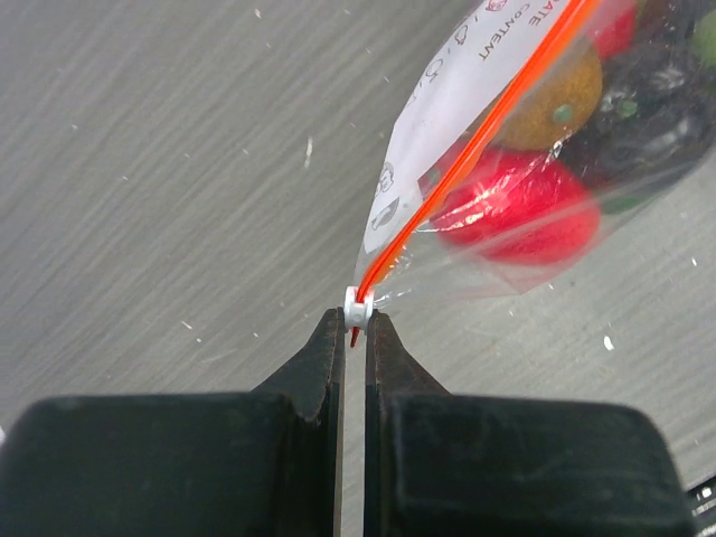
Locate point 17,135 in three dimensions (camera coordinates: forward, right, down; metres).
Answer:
(0.416, -0.328, -0.130)

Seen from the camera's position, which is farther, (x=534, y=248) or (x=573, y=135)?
(x=534, y=248)

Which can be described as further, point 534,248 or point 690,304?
point 690,304

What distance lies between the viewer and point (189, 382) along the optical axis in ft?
1.29

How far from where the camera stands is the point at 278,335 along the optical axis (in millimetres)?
372

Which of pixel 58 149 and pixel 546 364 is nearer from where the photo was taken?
pixel 546 364

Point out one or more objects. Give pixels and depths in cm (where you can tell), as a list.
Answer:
- zipper [481,147]
- white slider [357,308]: 14.1 cm

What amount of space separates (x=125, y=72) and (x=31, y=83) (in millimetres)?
103

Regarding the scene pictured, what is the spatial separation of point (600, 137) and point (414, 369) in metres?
0.15

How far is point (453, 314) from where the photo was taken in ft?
1.11

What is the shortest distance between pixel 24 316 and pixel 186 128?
0.25m

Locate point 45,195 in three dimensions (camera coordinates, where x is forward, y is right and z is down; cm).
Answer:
(41.4, -29.9, -7.2)

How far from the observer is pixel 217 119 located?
0.37 metres

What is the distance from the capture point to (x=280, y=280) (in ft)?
1.21

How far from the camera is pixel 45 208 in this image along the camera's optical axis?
0.41 metres

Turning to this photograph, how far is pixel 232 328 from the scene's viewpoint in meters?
0.38

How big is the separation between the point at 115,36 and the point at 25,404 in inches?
14.45

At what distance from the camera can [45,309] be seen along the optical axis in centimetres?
42.3
